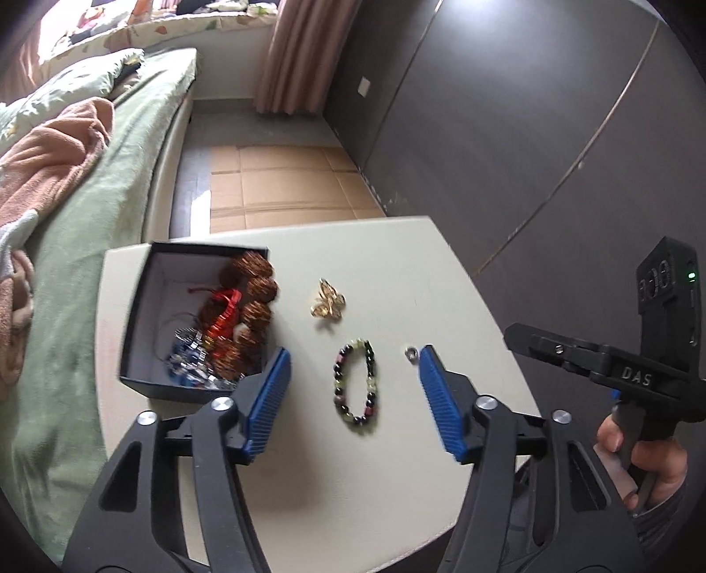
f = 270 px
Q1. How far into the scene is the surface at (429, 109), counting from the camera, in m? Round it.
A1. 0.79 m

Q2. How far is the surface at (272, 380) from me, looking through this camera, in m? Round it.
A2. 0.09 m

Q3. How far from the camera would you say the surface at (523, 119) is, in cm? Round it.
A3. 50 cm

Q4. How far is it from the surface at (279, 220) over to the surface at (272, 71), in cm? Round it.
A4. 94 cm

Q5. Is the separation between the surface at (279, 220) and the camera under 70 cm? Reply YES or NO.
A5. NO

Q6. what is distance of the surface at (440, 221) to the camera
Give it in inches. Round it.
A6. 34 in

